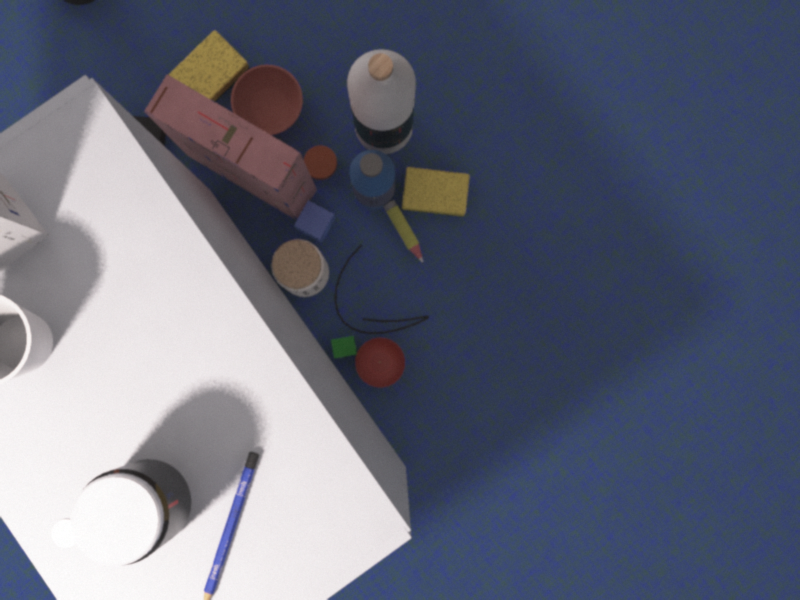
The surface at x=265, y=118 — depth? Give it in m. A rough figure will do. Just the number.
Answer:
1.6
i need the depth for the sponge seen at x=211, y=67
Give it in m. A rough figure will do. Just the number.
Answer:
1.5
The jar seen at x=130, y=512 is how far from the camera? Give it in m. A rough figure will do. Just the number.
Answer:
0.8
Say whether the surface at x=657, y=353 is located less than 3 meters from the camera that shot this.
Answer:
Yes.
